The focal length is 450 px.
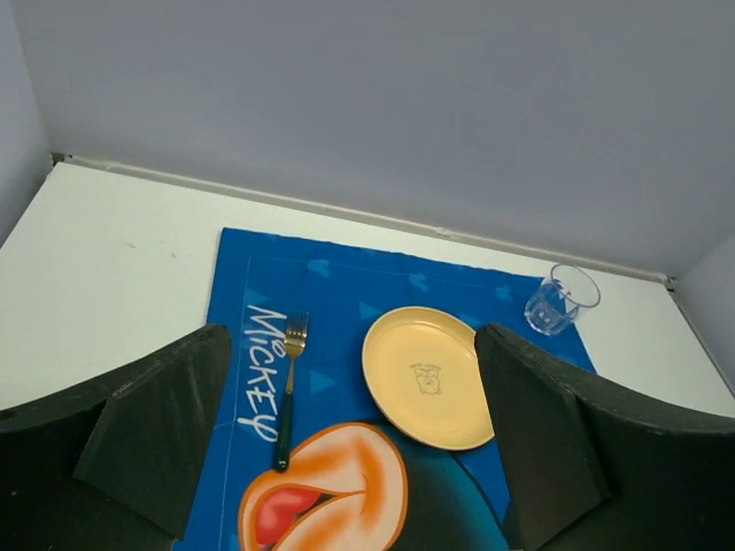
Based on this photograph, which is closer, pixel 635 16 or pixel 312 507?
pixel 312 507

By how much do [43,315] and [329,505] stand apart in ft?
1.196

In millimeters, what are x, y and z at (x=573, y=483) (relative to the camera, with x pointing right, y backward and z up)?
(37, -81, -37)

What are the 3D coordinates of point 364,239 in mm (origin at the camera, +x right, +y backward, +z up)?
(-10, -715, 68)

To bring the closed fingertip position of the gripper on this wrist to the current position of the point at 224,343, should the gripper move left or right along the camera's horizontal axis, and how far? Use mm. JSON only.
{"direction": "left", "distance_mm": 42}

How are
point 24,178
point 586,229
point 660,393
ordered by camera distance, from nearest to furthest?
point 24,178, point 660,393, point 586,229

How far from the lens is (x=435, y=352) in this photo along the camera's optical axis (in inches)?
23.82

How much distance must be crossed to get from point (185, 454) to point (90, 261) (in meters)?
0.518

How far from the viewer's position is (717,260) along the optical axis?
88.5 cm

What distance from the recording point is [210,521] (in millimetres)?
404

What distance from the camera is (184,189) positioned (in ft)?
2.174

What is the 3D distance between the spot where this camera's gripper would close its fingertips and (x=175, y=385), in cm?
5.9

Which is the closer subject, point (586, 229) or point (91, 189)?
point (91, 189)

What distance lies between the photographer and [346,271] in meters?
0.652

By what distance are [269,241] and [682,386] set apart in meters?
0.705

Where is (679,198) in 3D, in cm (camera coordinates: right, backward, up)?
(54.6, -78.6, 14.9)

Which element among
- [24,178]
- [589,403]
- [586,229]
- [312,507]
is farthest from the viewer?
[586,229]

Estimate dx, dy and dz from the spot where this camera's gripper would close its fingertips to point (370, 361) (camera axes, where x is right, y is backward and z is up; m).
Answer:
(0.006, -0.400, -0.080)

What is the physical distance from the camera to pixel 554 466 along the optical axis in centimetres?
9.0

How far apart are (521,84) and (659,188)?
348 mm

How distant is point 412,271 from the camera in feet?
2.282

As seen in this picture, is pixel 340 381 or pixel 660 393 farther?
pixel 660 393

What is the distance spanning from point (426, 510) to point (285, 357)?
0.229 metres

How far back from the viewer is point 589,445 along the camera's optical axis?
7.5 cm

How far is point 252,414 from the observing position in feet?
1.572

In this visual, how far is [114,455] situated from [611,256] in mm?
973

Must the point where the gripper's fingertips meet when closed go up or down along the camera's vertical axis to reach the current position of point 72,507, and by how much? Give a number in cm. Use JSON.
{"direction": "down", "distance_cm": 2.1}
